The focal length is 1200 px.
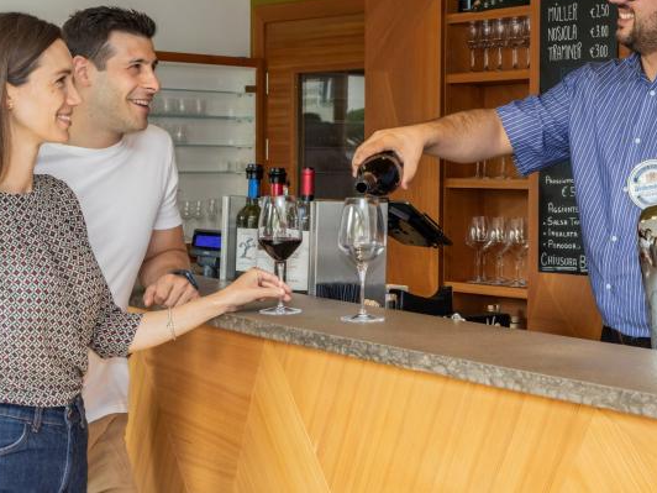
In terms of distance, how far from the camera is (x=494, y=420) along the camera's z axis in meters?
1.86

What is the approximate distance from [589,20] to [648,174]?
2.24 metres

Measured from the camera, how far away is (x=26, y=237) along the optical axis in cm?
202

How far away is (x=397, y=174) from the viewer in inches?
99.7

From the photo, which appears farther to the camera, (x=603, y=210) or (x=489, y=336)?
(x=603, y=210)

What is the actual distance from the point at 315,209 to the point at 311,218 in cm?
2

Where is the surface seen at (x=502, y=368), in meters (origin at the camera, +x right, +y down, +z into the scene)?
(0.26, 0.18, 1.80)

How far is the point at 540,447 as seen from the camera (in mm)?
1779

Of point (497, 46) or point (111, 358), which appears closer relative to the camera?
point (111, 358)

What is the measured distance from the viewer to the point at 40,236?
204cm

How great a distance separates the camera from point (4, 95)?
2.00 metres

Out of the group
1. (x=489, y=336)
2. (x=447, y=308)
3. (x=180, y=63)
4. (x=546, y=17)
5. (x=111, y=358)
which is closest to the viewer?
(x=489, y=336)

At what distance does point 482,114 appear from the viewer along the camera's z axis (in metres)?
2.93

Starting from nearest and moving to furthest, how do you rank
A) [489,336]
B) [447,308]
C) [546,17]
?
1. [489,336]
2. [447,308]
3. [546,17]

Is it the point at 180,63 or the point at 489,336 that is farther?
the point at 180,63

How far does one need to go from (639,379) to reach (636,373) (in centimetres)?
5

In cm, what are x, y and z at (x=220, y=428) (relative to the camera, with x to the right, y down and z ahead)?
(-23, 38, 254)

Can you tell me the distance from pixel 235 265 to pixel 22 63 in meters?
1.11

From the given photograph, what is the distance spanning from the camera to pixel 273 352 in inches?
93.8

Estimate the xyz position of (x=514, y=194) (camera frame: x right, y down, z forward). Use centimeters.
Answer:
(85, -24, 547)

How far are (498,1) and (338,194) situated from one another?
7.89 feet

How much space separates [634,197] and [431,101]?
9.12 ft

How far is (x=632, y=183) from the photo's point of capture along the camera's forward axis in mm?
2688
